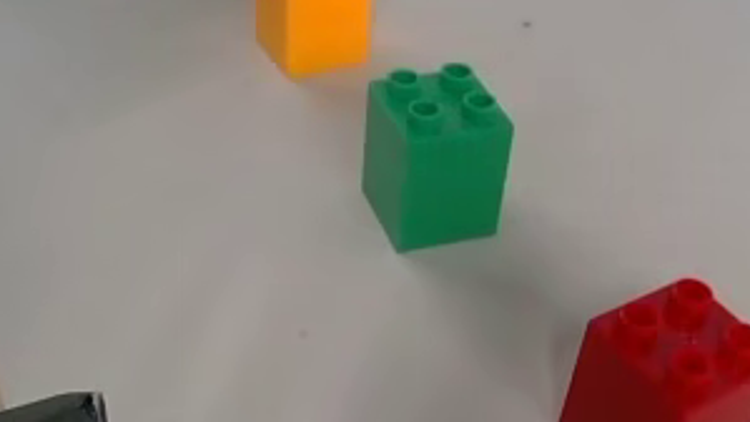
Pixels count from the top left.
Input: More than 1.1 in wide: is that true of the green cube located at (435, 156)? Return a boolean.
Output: true
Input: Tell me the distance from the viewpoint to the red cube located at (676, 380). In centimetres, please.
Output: 19.9 cm
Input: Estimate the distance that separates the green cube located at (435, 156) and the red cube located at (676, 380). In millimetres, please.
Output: 96 mm
